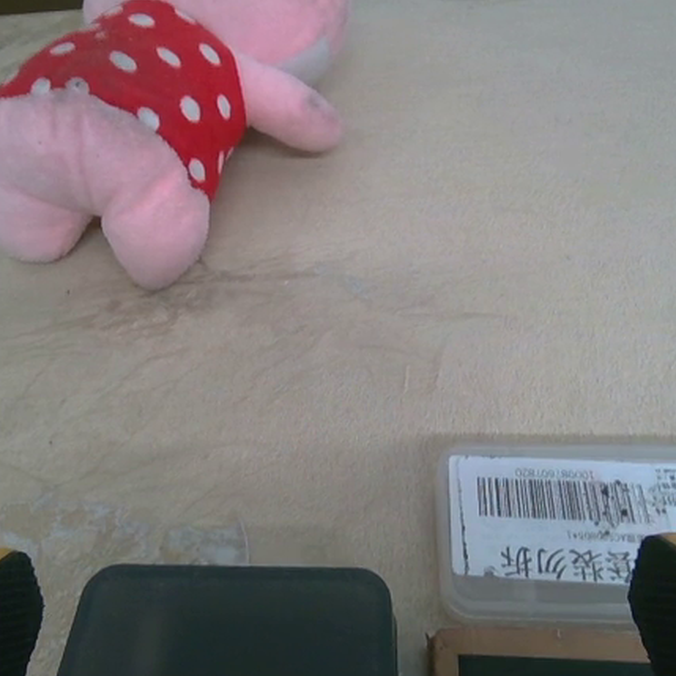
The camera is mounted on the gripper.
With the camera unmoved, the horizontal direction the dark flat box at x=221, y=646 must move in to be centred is right.
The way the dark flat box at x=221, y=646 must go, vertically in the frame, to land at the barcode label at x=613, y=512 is up.
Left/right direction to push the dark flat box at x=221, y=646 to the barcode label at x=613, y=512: right.
